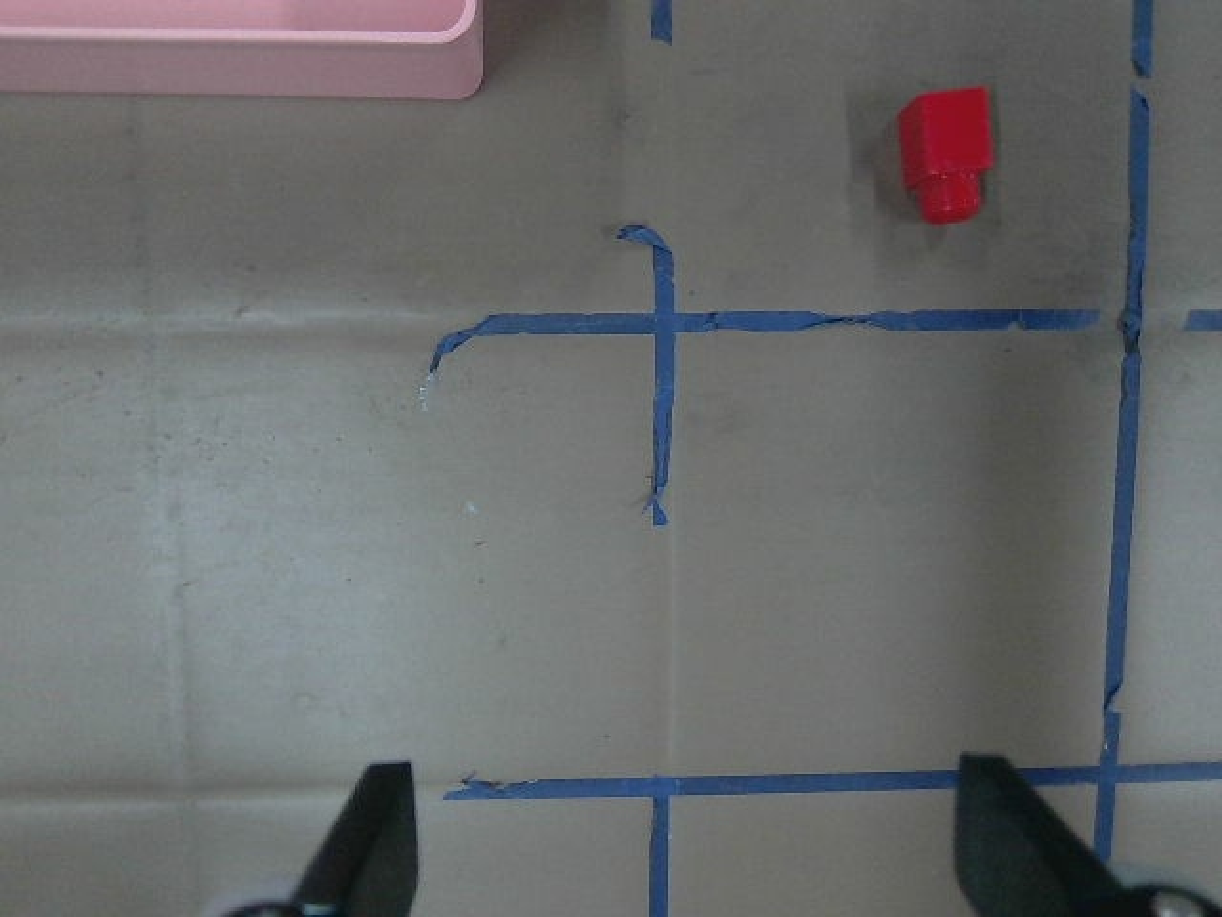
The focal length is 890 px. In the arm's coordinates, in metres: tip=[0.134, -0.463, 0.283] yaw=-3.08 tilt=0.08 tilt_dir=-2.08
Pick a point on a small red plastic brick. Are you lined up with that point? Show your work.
Small red plastic brick: at (944, 125)
Going straight down, the gripper lands at: (616, 547)
Error right in the picture ≈ 0.152 m
Error up in the picture ≈ 0.196 m
Picture right, in the arm's axes = (cos(yaw), sin(yaw)) = (cos(-3.08), sin(-3.08)) = (-0.998, -0.062)
Picture up, in the arm's axes = (-sin(yaw), cos(yaw)) = (0.062, -0.998)
Move = error right × picture right + error up × picture up = 0.152 × (-0.998, -0.062) + 0.196 × (0.062, -0.998) = (-0.140, -0.205) m
Target = tip + move = (0.134, -0.463) + (-0.140, -0.205) = (-0.006, -0.668) m
Length of the move = √((-0.140)² + (-0.205)²) = 0.248 m
Lined up (within 0.02 m)? 0.248 ≥ 0.02, so no
